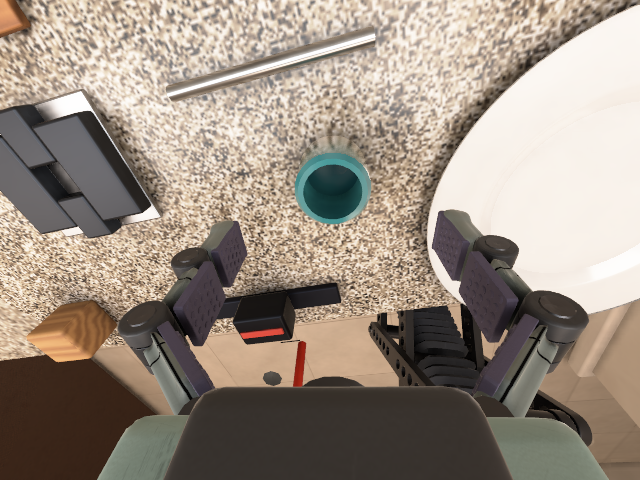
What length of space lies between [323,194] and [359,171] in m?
0.068

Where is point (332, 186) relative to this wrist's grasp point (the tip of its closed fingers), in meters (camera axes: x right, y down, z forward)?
(0.003, -0.047, 0.107)

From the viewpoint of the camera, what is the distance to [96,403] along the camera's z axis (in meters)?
2.004

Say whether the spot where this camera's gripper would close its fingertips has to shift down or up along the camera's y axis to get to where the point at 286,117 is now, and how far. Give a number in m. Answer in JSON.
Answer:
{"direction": "up", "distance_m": 0.100}

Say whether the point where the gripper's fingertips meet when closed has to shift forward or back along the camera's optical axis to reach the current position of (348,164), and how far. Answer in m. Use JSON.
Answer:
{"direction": "forward", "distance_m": 0.046}

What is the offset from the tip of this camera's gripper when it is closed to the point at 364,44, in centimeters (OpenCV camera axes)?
(2.2, -13.4, 4.5)

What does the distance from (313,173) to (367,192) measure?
65 millimetres

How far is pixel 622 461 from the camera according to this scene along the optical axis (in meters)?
2.753

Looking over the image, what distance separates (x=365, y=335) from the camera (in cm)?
178.3

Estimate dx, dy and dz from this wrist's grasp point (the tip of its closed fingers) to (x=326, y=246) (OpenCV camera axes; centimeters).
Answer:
(-0.1, 0.9, 15.5)

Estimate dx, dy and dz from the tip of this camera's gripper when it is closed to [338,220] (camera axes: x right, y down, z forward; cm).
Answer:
(0.6, -1.3, 7.1)

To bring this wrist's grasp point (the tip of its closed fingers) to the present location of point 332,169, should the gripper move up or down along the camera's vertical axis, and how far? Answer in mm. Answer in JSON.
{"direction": "up", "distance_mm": 61}

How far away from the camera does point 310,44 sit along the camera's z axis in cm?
18.8

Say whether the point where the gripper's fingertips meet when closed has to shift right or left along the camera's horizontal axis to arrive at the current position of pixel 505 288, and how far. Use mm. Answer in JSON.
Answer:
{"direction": "right", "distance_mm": 51}

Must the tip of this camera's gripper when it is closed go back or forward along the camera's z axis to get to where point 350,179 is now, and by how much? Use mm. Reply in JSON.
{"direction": "forward", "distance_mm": 103}

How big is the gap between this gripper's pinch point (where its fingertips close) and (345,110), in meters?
0.131

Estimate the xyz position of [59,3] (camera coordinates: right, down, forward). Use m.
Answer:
(-0.183, -0.167, 0.187)

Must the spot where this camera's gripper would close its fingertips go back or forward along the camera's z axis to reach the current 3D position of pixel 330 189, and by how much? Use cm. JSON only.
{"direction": "forward", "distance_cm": 10.9}

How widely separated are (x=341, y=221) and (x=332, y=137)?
0.232 ft

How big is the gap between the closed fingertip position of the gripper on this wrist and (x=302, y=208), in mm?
74
